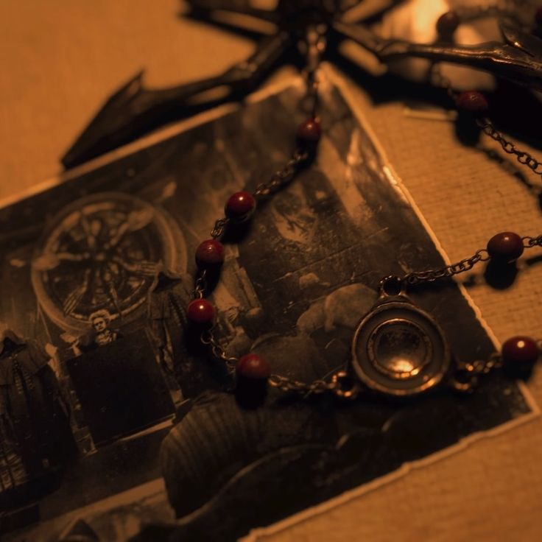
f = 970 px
Tell me the distance from the viewpoint to the round glass medallion at pixel column 399, row 350.
A) 11.8 inches
B) 18.7 inches
C) 29.7 inches
D) 7.4 inches
Answer: D) 7.4 inches
What's the minimum gripper opening that fits around the round glass medallion at pixel column 399, row 350? Answer in inches.
Answer: 0.8 inches
Depth of the small red glass bead at pixel column 505, row 246 from the viewer?
A) 3.7 inches
B) 7.6 inches
Answer: B) 7.6 inches
